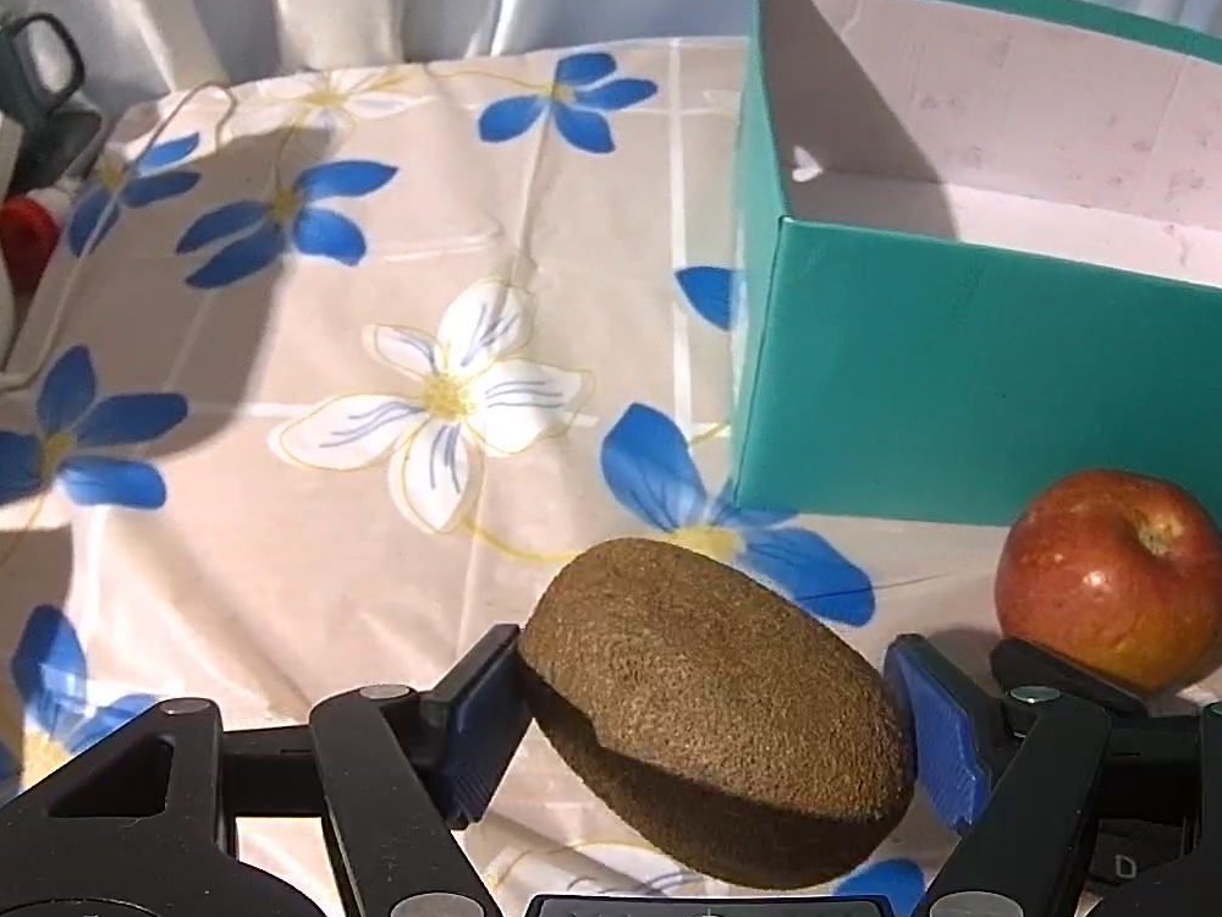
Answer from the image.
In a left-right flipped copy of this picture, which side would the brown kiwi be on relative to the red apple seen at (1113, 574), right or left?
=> right
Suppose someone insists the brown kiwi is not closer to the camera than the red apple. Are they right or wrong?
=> wrong
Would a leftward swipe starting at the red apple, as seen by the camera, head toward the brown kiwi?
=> yes
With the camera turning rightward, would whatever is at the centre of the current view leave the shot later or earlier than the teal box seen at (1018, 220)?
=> earlier
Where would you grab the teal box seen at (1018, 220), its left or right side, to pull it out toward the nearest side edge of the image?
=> right
